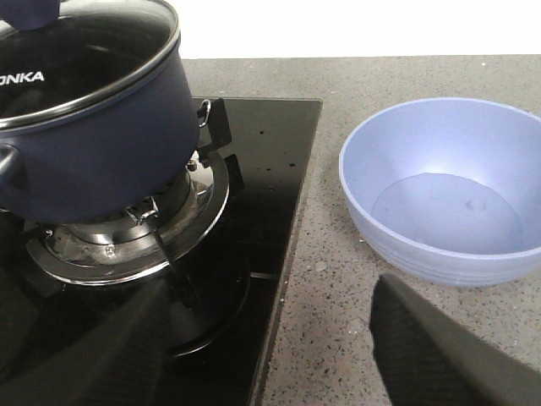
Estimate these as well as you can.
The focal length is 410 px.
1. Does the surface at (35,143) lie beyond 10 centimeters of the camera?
yep
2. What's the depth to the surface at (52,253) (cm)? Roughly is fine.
34
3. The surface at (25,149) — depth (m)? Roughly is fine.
0.23
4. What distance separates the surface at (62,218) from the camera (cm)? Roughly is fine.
27
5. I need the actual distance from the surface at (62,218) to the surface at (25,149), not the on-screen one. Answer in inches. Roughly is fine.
2
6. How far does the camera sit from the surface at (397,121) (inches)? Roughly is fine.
12
